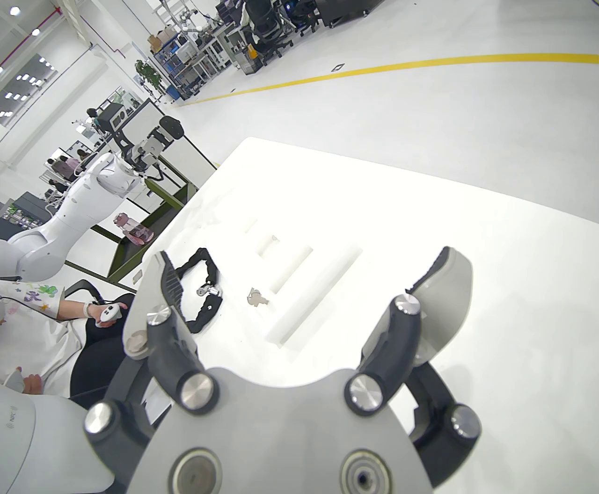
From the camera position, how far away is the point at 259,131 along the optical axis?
2.439 metres

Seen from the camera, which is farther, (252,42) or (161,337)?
(252,42)

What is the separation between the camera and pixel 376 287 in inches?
12.27

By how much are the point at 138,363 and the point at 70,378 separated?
98.2cm

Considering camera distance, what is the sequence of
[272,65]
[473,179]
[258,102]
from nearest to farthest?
[473,179] → [258,102] → [272,65]

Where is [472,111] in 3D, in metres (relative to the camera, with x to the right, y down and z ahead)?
(1.002, -0.687, 1.105)

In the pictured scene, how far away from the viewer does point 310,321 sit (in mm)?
341

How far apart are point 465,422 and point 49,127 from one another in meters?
6.984

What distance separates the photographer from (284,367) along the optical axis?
329 mm

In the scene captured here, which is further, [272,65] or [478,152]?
[272,65]

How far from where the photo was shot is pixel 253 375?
1.144 feet

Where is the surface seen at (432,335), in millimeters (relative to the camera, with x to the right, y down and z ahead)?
(52, 34, 76)

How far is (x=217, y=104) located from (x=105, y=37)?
3429 mm

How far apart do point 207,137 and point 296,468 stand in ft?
12.227

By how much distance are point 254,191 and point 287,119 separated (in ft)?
6.351

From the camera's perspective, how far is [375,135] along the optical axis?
1422 millimetres

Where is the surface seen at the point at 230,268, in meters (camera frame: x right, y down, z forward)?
(-0.113, 0.058, 0.445)

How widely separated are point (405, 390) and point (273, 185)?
0.488m

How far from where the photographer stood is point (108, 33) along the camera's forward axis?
4462mm

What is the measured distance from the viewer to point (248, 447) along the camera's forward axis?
50 mm

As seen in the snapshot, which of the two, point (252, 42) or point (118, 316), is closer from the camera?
point (118, 316)

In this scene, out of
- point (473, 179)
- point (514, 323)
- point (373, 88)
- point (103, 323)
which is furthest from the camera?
point (373, 88)

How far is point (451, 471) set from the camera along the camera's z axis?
5.5cm
